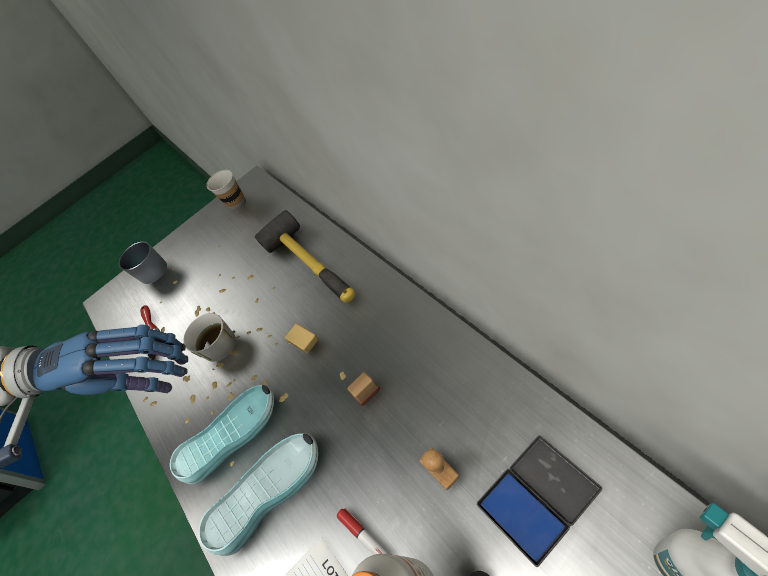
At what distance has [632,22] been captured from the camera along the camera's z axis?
26.3 cm

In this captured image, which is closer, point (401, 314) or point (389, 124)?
point (389, 124)

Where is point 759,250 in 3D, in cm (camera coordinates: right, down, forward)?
(24.7, -2.5, 30.3)

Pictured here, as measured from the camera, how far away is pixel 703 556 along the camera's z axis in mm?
472

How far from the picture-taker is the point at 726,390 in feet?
1.42

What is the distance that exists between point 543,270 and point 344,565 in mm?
531

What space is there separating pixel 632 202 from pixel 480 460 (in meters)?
0.50

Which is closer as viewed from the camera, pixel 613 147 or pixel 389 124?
pixel 613 147

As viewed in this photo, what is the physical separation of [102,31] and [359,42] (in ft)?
6.69

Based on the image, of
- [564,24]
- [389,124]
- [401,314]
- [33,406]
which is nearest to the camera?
[564,24]

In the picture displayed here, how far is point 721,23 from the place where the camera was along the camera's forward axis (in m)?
0.23

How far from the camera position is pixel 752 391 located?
1.335ft

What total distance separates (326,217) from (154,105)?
179.4cm

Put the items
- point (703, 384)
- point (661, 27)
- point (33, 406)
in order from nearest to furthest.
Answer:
point (661, 27), point (703, 384), point (33, 406)

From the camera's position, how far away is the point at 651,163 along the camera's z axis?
0.32 m

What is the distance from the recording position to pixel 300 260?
1081 millimetres

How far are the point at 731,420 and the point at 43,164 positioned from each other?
3830 millimetres

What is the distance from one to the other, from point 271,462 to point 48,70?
10.581 ft

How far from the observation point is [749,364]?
1.266 feet

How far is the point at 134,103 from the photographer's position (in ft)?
10.62

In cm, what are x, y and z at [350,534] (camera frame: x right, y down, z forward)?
(-5.2, 38.6, 72.1)

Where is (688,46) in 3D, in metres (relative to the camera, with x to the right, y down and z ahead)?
(0.165, -0.131, 0.249)

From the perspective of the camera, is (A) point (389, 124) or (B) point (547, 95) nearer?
(B) point (547, 95)
